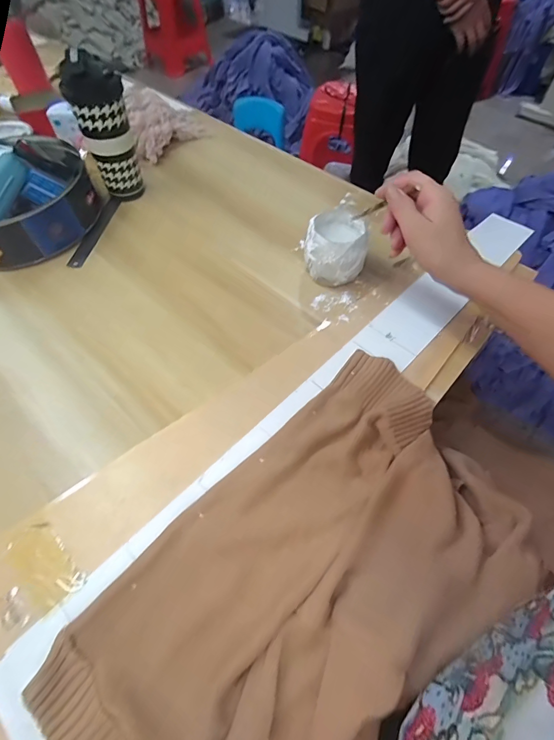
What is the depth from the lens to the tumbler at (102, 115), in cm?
59.6
